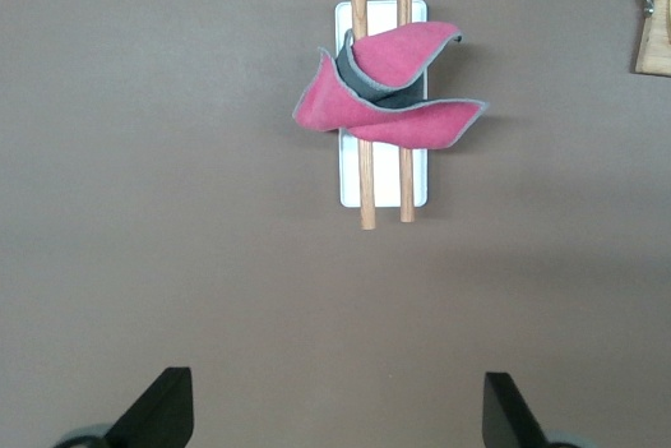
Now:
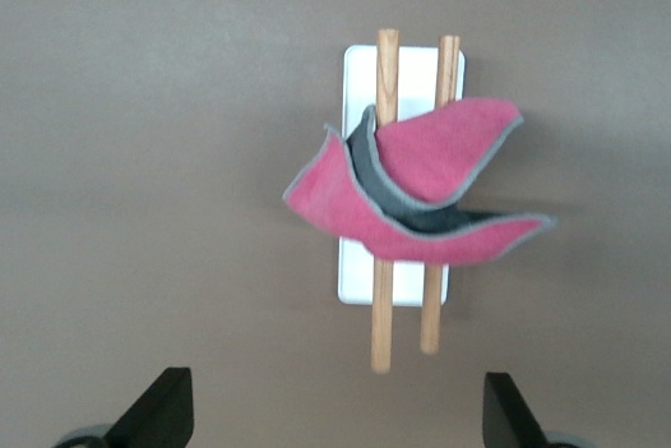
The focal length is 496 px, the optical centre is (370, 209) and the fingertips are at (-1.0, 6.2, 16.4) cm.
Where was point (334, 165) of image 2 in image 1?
[326, 75]
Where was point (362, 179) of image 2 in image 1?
[343, 76]
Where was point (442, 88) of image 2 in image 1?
[400, 15]
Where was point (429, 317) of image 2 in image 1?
[405, 193]
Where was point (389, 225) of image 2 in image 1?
[363, 103]
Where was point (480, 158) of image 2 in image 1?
[427, 57]
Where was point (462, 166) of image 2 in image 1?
[414, 62]
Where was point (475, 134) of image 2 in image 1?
[423, 42]
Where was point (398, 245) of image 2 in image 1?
[372, 122]
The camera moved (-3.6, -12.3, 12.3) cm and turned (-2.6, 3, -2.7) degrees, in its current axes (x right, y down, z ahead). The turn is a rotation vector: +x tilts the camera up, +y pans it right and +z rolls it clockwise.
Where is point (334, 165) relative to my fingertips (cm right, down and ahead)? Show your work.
Match in image 1: (326, 75)
Lens distortion: small
Without the rotation = (326, 75) rotated by (2.6, -3, 2.7) degrees = (306, 47)
Parallax in y = 47 − 165 = -118 px
Pixels from centre = 47 − 209 = -162 px
Depth = (focal length × move down − pixels from centre × move ahead) / parallax = (496 × (-12.3) − (-162) × 12.3) / (-118) = (-6100.8 − (-1992.6)) / (-118) = -4108.2 / (-118) = 34.8 cm
Right of the camera = (x − centre x) × depth / focal length = (334 − 370) × 34.8 / 496 = -2.5 cm
Down from the camera = (y − centre y) × depth / focal length = (165 − 209) × 34.8 / 496 = -3.1 cm
Offset = (right, down, depth) − fingertips = (-2.5, -3.1, 34.8) − (-1.0, 6.2, 16.4) = (-1.5, -9.3, 18.4) cm
Is that point where the fingertips would close? no
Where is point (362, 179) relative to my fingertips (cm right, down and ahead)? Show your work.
Match in image 1: (343, 76)
Lens distortion: small
Without the rotation = (343, 76) rotated by (2.6, -3, 2.7) degrees = (323, 49)
Parallax in y = 49 − 179 = -130 px
Pixels from centre = 49 − 209 = -160 px
Depth = (focal length × move down − pixels from centre × move ahead) / parallax = (496 × (-12.3) − (-160) × 12.3) / (-130) = (-6100.8 − (-1968)) / (-130) = -4132.8 / (-130) = 31.8 cm
Right of the camera = (x − centre x) × depth / focal length = (362 − 370) × 31.8 / 496 = -0.5 cm
Down from the camera = (y − centre y) × depth / focal length = (179 − 209) × 31.8 / 496 = -1.9 cm
Offset = (right, down, depth) − fingertips = (-0.5, -1.9, 31.8) − (-1.0, 6.2, 16.4) = (0.5, -8.1, 15.4) cm
Is that point where the fingertips would close? no
